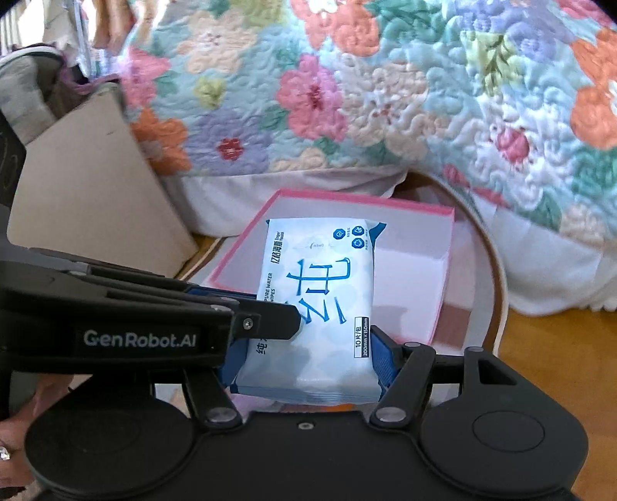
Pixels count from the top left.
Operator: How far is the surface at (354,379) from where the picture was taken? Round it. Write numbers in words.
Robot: eleven centimetres
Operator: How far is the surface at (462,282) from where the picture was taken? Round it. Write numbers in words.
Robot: thirty-seven centimetres
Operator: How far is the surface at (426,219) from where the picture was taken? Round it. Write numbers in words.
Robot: thirty-six centimetres
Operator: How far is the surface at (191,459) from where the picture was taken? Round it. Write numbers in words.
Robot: four centimetres
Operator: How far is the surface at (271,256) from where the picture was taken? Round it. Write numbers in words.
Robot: fifteen centimetres
